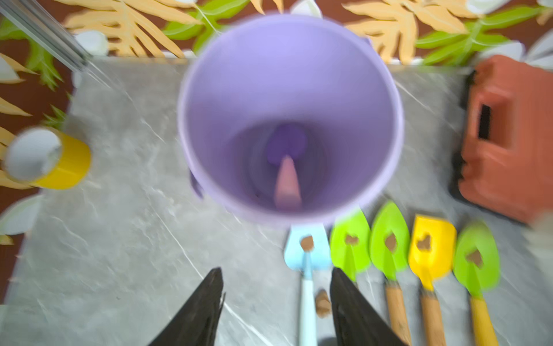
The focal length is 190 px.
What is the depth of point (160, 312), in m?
0.290
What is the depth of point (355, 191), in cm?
16.9
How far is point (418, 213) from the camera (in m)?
0.332
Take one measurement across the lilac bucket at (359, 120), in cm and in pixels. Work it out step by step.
True size ≈ 20.3 cm
Edge pixels: (177, 119), (403, 119)
Apparent size = 403 - 177 = 226 px
